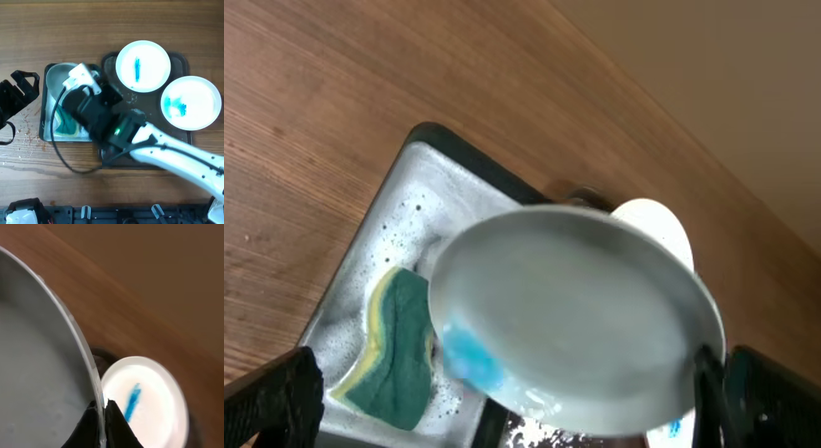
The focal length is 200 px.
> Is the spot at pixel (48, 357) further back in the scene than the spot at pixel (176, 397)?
no
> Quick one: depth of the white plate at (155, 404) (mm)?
384 mm
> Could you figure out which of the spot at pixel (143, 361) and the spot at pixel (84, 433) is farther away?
the spot at pixel (143, 361)
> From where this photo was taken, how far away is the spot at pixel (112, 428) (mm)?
66 mm
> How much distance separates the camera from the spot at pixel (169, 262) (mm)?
454 mm
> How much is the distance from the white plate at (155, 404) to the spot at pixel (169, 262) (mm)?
306 mm
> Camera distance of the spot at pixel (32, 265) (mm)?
409 mm
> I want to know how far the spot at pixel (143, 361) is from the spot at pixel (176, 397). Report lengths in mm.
97 mm
